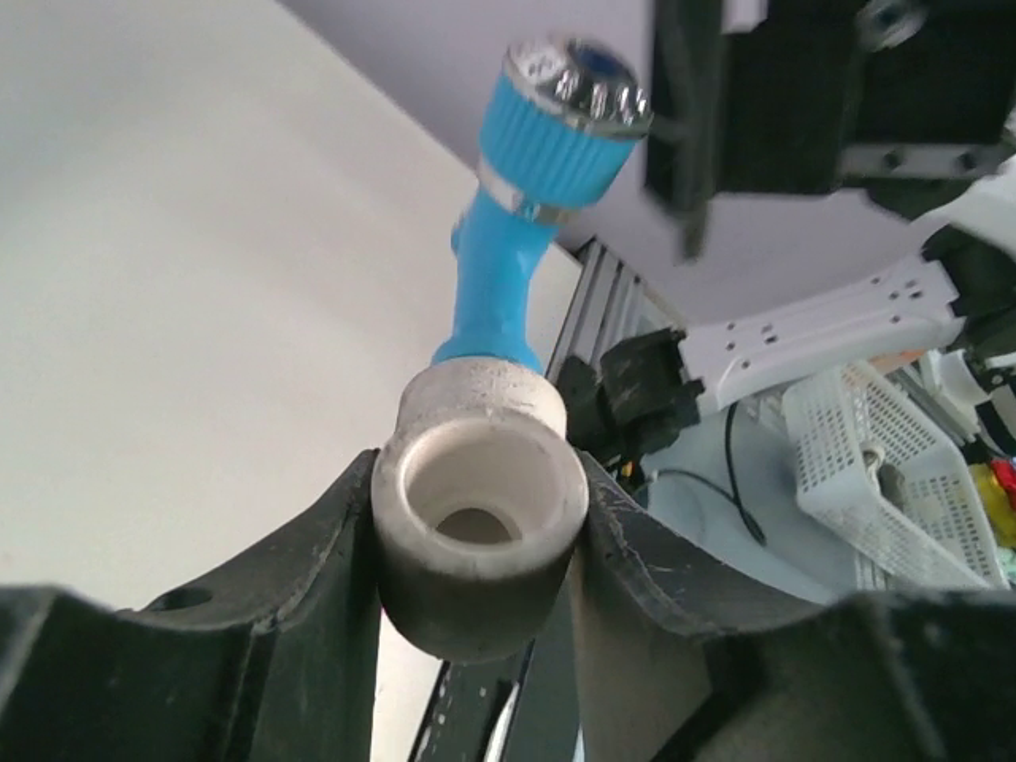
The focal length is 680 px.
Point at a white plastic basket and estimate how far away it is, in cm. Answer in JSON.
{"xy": [850, 411], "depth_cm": 82.6}
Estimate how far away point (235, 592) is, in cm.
7.4
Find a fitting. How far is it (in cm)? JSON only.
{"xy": [480, 491], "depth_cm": 12.8}
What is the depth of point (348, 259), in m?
0.60
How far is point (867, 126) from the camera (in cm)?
21.4
